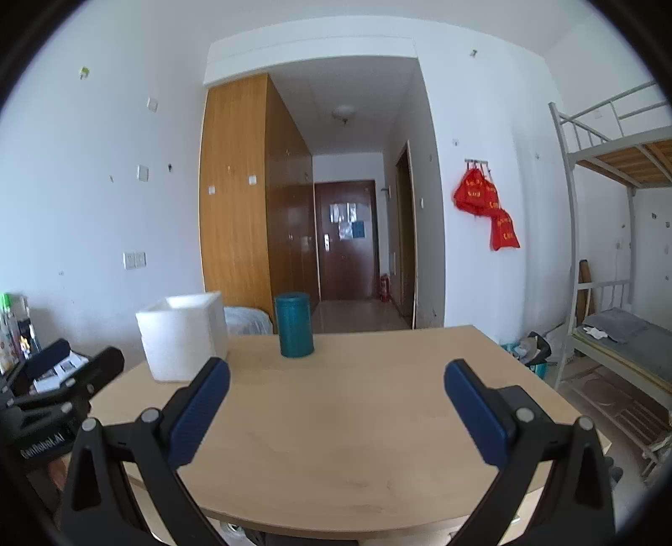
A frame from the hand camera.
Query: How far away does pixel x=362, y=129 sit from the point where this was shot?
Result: 301 centimetres
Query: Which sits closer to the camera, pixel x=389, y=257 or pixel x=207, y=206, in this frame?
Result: pixel x=207, y=206
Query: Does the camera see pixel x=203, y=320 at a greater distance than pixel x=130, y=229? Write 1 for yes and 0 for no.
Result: 0
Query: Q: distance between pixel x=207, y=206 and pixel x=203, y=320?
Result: 170 centimetres
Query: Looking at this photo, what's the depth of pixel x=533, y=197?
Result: 151 centimetres
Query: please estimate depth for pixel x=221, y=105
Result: 162 centimetres
